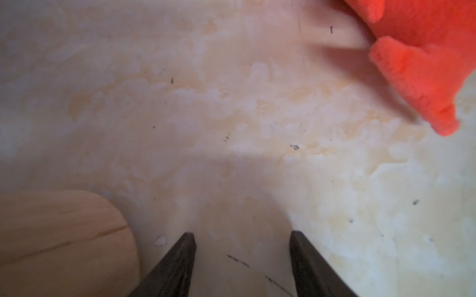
- the orange plush left or right of hand: right
- depth at the orange plush: 8.9 centimetres
- the orange plush height off gripper centerline, wrist view: 9.2 centimetres up
